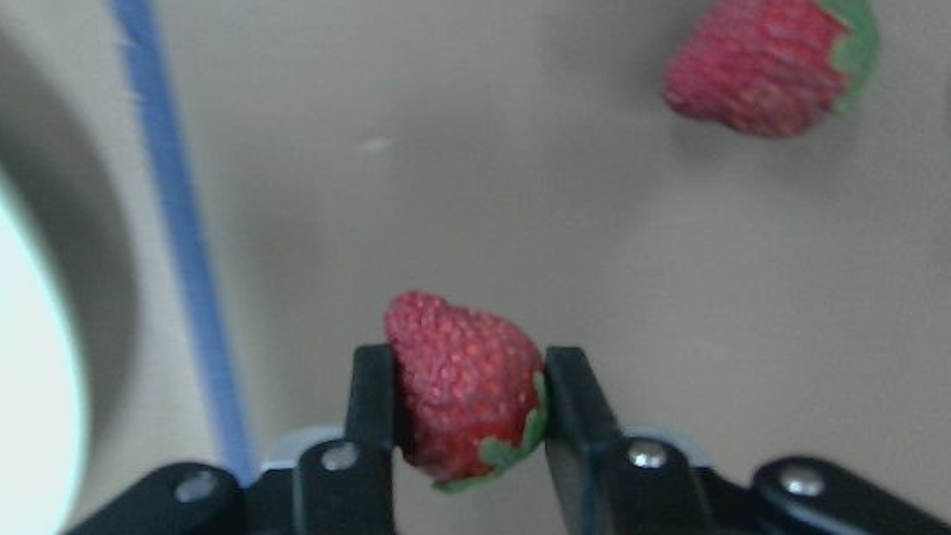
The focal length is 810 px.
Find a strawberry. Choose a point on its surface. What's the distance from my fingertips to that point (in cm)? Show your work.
Where the fingertips would meet: pixel (472, 397), depth ≈ 15.9 cm
Strawberry: pixel (466, 367), depth ≈ 14.3 cm
Ahead = object depth - fingertip depth = 14.3 - 15.9 = -1.6 cm
Right of the fingertips ≈ -0.2 cm
Down from the fingertips ≈ -0.9 cm
Straight-line distance = √(ahead² + right² + down²) = √((-1.6)² + (-0.2)² + (-0.9)²) = 1.8 cm
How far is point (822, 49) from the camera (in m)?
0.15
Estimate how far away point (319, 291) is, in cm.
20.3
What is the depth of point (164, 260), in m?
0.20
